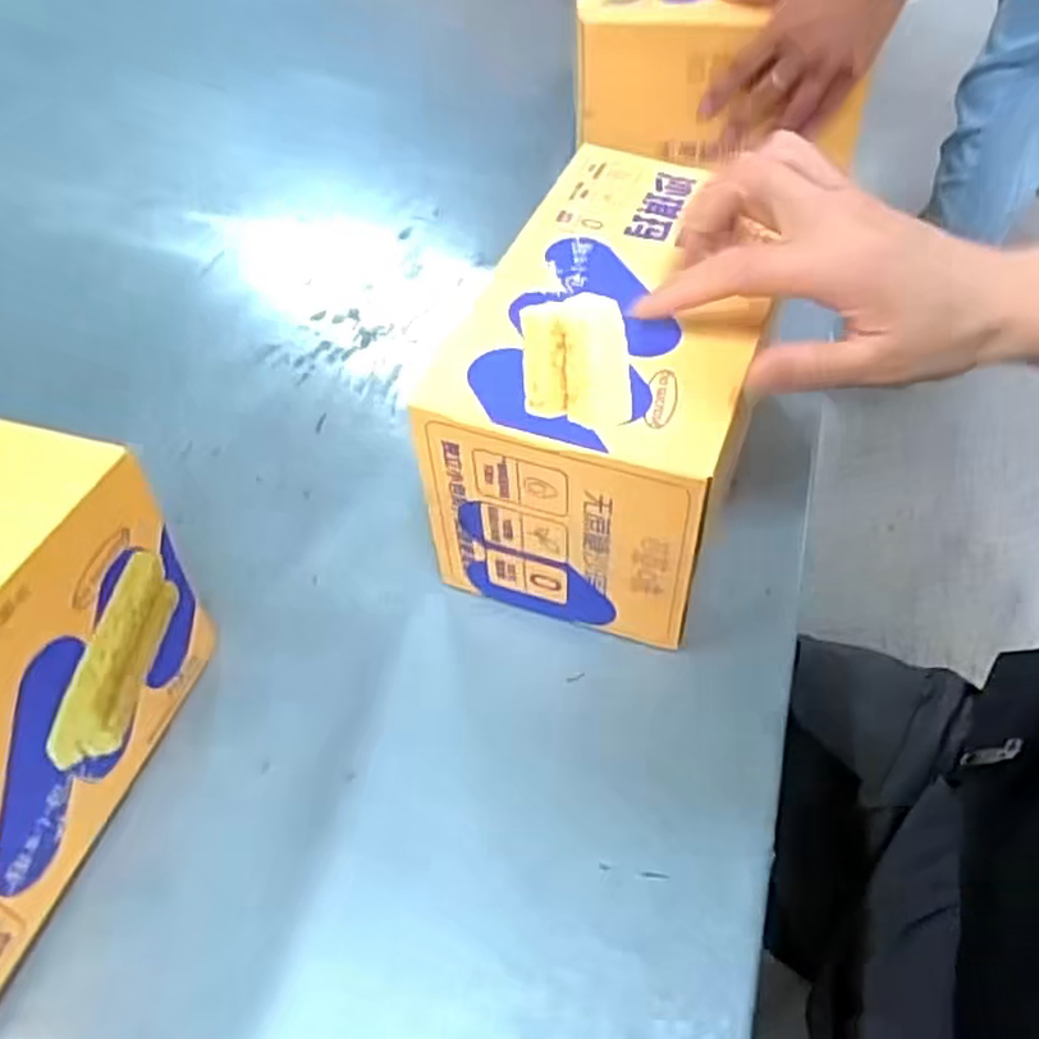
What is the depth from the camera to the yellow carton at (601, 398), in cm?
43.5
